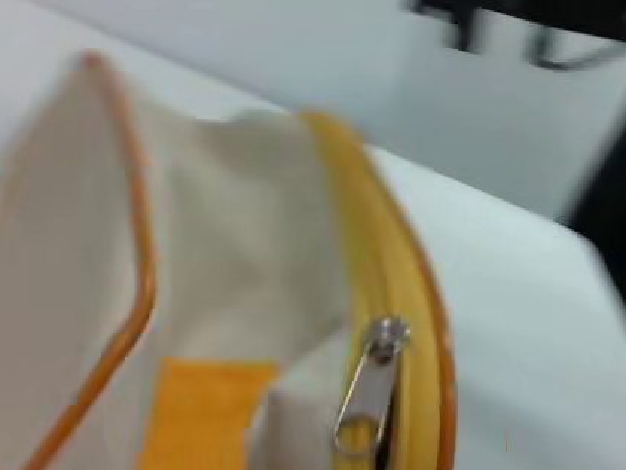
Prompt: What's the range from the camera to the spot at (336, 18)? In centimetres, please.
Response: Maybe 76.7cm.

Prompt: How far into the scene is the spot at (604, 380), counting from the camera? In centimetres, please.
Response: Somewhere near 52.9cm.

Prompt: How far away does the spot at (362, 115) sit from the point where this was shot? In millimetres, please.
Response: I'd estimate 803mm.

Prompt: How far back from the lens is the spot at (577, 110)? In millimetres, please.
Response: Estimated at 804mm.

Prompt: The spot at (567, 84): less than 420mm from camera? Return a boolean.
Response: false

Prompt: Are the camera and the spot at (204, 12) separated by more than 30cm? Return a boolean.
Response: true

